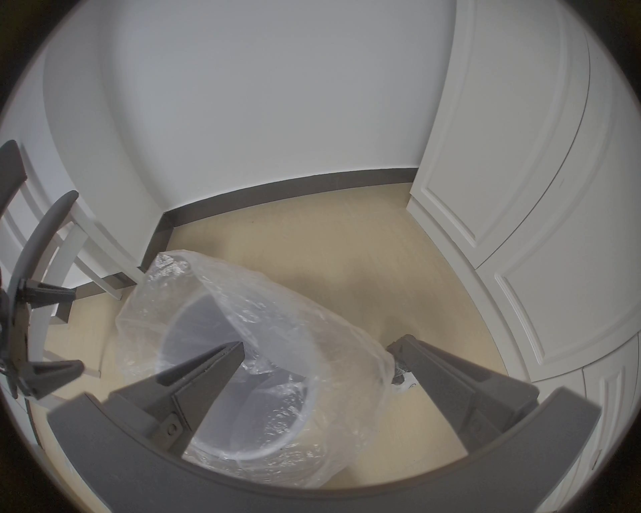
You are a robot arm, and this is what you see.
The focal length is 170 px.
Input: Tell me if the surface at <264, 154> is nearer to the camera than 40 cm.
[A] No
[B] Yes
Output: A
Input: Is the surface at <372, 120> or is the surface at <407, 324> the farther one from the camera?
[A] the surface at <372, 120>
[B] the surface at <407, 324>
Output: A
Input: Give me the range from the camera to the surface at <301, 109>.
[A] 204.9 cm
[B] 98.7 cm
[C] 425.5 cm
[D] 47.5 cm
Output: D
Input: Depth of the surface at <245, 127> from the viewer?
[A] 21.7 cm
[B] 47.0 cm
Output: B
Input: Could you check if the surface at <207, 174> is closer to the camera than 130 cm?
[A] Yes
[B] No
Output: A
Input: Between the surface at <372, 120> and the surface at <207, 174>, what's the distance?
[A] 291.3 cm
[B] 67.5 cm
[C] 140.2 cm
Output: B
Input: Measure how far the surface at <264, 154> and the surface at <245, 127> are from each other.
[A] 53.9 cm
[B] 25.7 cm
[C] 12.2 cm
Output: C
